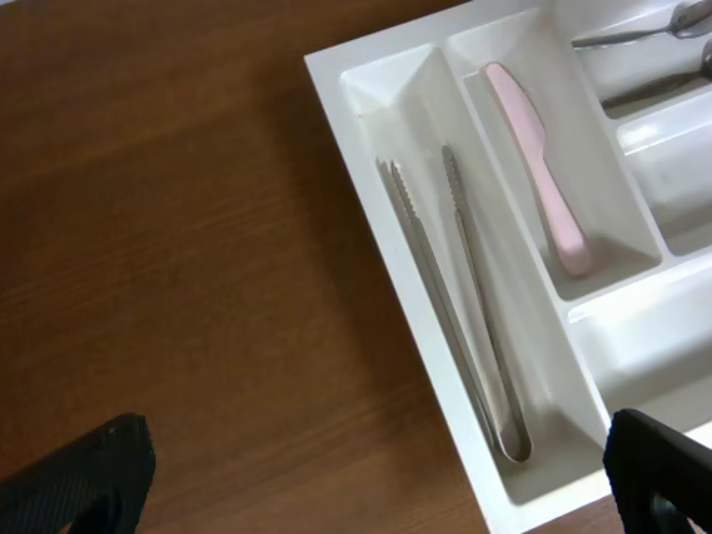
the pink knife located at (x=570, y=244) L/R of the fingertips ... right
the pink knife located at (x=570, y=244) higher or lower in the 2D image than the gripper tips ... higher
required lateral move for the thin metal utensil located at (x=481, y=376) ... right
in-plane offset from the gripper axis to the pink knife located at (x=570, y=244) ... right 140 millimeters; down 69 millimeters
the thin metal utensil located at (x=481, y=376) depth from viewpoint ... 346 millimeters
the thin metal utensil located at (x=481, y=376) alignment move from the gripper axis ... right 71 millimeters; down 149 millimeters
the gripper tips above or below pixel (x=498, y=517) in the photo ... above
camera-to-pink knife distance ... 358 millimeters
